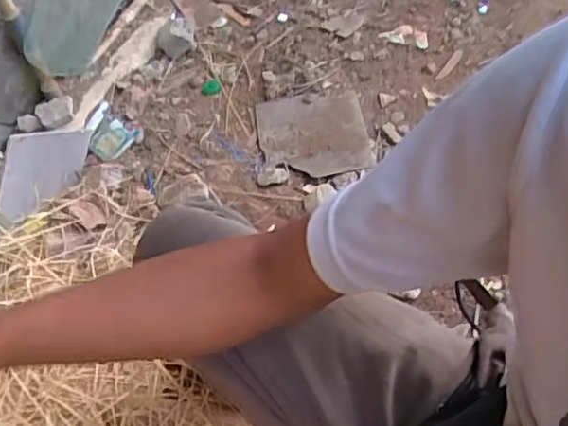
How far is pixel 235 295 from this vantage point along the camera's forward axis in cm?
42.7

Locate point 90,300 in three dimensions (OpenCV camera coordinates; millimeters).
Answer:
(-142, 64, 442)

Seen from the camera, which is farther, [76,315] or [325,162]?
[325,162]

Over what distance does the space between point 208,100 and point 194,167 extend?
167 mm

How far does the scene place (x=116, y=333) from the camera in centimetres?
43.9

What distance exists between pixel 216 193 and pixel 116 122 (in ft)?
0.88

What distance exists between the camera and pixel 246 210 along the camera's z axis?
1.09 meters

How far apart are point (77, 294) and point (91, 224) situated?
2.224 feet

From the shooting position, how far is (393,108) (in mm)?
1230

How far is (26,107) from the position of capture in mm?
1183

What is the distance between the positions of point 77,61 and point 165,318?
3.196ft

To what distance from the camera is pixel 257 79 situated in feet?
4.21

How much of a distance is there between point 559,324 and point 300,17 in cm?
118.1

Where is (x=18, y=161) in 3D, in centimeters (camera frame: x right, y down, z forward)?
(-45.3, -8.8, 103.4)

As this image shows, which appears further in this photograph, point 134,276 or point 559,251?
point 134,276

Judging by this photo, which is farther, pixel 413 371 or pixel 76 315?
pixel 413 371

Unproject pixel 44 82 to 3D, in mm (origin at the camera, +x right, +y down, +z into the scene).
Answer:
(-477, -260, 1207)

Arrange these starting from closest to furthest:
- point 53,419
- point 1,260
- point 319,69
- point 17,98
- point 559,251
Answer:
point 559,251, point 53,419, point 1,260, point 17,98, point 319,69

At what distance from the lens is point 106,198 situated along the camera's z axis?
3.596ft

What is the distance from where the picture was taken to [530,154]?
28.7 cm

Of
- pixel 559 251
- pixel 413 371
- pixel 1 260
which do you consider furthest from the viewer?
pixel 1 260

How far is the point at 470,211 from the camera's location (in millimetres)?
339

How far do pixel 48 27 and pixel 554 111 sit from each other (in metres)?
1.12
